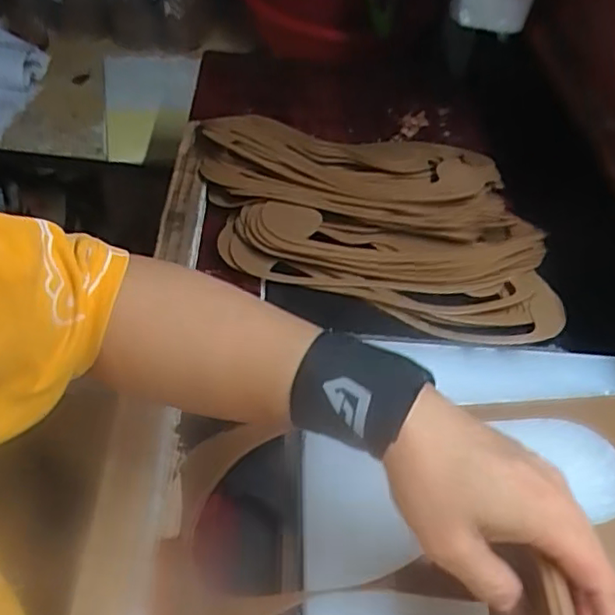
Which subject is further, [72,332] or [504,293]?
[504,293]

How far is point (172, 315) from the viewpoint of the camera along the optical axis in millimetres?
317

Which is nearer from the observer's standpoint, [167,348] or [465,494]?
[465,494]

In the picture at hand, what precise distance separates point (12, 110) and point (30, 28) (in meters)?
0.304

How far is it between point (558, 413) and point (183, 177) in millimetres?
430

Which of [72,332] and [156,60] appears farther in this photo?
[156,60]

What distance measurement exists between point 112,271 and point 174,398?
75 mm

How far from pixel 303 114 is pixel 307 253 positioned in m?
0.296

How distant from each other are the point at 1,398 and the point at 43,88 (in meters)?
1.021

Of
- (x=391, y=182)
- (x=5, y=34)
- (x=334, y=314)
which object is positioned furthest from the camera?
(x=5, y=34)

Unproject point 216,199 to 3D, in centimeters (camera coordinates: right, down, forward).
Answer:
(-9.2, -10.8, 62.5)

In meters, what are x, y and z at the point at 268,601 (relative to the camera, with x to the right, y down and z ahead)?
(-0.022, 0.165, 0.351)

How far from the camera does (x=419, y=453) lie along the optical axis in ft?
0.879

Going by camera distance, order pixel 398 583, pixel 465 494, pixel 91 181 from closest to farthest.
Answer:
pixel 465 494, pixel 398 583, pixel 91 181

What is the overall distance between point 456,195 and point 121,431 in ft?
1.302

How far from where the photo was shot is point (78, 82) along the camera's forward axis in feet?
4.013

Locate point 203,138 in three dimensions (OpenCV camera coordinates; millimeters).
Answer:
(-111, -180, 664)

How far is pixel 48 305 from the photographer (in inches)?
11.66

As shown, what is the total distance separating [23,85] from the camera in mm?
1122

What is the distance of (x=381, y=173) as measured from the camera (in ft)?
2.110

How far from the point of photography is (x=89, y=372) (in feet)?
1.112

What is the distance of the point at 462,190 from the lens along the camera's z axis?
0.626 metres

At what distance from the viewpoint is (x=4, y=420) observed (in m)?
0.312
